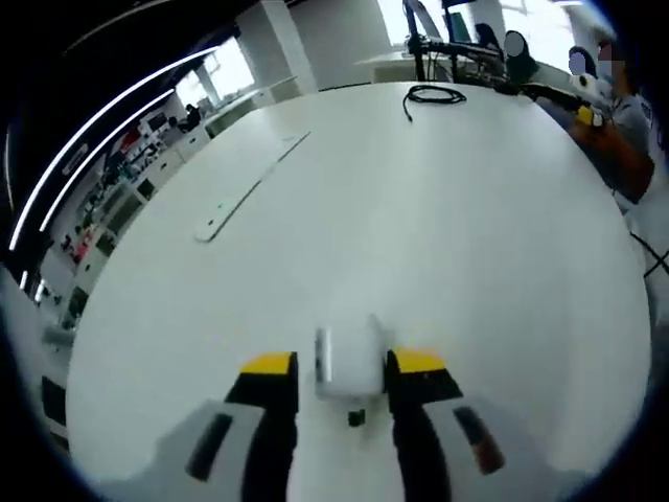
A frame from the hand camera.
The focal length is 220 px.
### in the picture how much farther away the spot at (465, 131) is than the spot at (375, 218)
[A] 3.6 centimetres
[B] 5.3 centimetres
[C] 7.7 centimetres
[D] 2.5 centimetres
[C] 7.7 centimetres

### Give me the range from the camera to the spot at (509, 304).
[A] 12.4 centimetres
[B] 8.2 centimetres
[A] 12.4 centimetres

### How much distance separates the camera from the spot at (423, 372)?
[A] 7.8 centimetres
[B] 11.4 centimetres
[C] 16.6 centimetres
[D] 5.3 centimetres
[A] 7.8 centimetres

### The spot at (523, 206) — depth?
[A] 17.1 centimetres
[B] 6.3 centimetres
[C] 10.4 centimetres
[A] 17.1 centimetres

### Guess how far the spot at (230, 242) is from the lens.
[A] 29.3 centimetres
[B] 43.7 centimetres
[A] 29.3 centimetres

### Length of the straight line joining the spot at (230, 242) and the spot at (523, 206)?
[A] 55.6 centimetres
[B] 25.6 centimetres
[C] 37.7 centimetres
[C] 37.7 centimetres

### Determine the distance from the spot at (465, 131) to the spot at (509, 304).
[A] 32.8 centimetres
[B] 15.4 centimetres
[A] 32.8 centimetres

